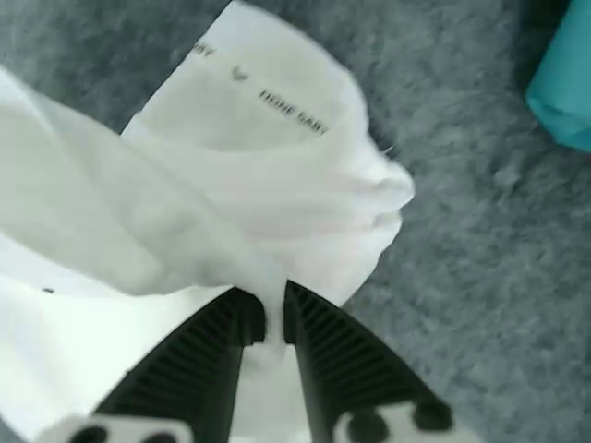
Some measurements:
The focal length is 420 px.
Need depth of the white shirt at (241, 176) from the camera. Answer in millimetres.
approx. 159 mm

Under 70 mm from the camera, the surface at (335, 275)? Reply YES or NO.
NO

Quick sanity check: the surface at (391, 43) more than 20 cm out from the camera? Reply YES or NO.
NO

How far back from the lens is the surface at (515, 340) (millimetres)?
approx. 187 mm

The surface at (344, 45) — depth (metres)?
approx. 0.167 m

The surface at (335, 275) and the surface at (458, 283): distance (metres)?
approx. 0.059 m

